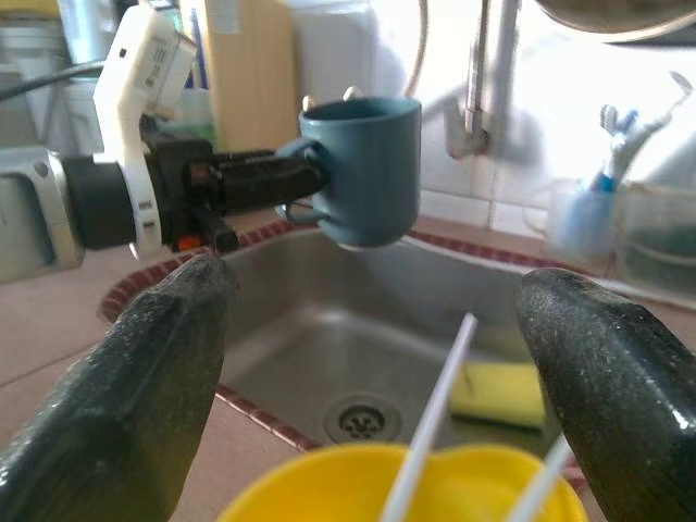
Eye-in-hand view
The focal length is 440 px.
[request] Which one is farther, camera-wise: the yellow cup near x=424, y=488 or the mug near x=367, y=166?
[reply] mug
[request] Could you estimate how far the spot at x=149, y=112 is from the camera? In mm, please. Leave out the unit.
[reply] 212
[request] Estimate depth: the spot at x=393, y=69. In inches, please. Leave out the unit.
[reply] 23
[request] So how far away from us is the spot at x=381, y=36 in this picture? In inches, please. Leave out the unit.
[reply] 23
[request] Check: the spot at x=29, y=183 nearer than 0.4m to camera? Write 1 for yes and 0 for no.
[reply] 1
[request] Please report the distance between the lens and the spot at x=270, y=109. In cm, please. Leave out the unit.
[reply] 61
